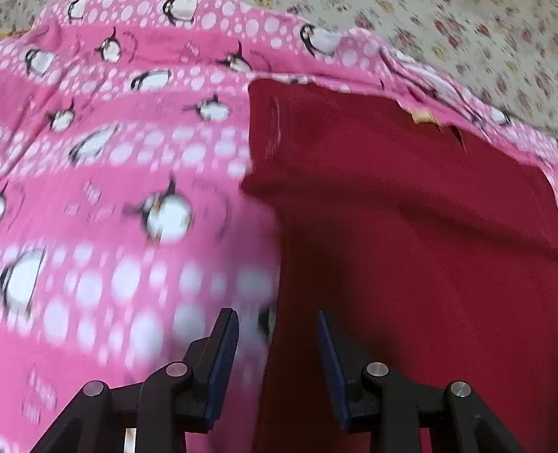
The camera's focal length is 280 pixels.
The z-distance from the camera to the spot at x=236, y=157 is 21.4 centimeters.
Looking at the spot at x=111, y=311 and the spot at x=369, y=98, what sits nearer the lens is the spot at x=111, y=311.
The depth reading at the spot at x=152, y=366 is 11.9 centimeters.
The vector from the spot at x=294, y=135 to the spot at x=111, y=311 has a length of 16.8 centimeters.
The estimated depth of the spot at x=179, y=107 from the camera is 25.7 centimeters.
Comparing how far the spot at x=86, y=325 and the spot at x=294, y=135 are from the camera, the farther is the spot at x=294, y=135.
